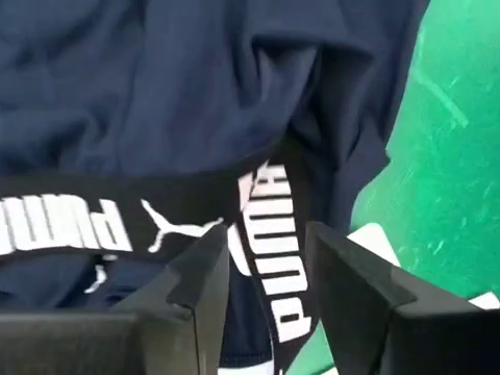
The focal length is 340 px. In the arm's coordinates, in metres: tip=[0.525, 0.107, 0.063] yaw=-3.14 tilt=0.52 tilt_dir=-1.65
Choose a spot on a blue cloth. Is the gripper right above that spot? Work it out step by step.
Blue cloth: pixel (113, 88)
Where the gripper would land: (248, 244)
Offset right in the image ≈ -0.069 m
Offset up in the image ≈ 0.079 m
Image right, in the arm's axes = (cos(yaw), sin(yaw)) = (cos(-3.14), sin(-3.14)) = (-1.000, -0.002)
Image up, in the arm's axes = (-sin(yaw), cos(yaw)) = (0.002, -1.000)
Move = offset right × image right + offset up × image up = -0.069 × (-1.000, -0.002) + 0.079 × (0.002, -1.000) = (0.069, -0.079) m
New position = tip + move = (0.525, 0.107) + (0.069, -0.079) = (0.594, 0.028) m
Length of the move = √(0.069² + (-0.079)²) = 0.105 m
Lined up (within 0.02 m)? 0.105 ≥ 0.02, so no
